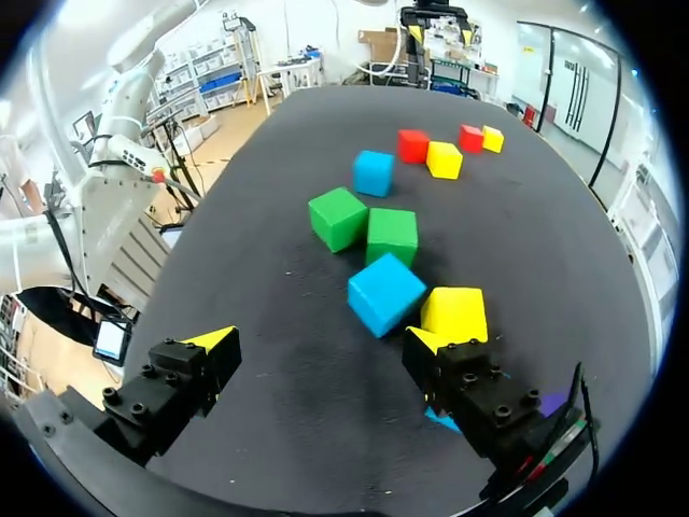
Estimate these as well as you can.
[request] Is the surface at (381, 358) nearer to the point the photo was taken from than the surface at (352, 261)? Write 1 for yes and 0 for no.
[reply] 1
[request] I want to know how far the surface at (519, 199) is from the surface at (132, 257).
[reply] 25.9 in
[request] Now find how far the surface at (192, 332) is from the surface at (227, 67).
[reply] 191.5 in
